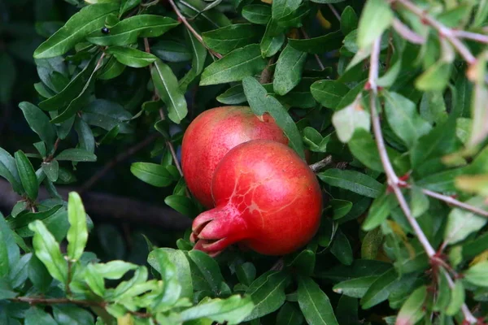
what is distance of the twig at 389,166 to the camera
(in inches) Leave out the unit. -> 24
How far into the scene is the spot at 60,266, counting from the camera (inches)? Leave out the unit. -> 25
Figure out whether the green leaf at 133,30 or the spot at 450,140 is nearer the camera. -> spot at 450,140
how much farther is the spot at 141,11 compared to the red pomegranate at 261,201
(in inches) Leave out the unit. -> 5
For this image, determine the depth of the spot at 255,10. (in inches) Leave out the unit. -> 31
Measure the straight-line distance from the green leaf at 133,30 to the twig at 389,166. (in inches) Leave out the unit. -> 11
